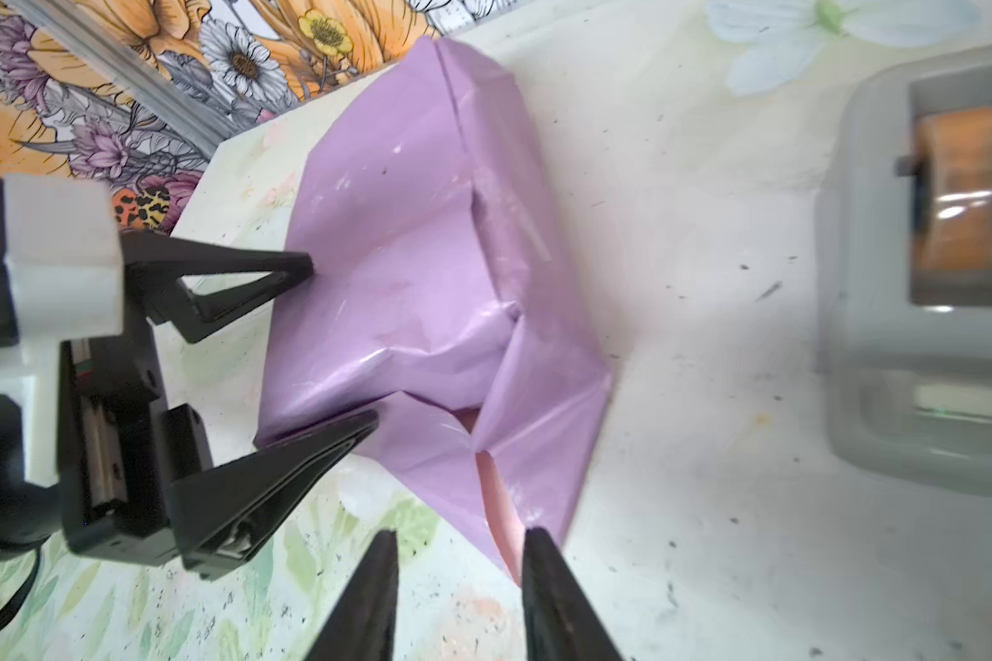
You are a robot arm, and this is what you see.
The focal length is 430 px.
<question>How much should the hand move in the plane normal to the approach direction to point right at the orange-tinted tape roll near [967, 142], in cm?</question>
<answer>You'd move 13.6 cm right and 7.3 cm up.</answer>
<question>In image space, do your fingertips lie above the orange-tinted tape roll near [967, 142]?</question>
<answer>No.</answer>
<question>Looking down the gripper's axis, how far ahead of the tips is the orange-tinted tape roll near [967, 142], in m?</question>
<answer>0.057 m more.</answer>
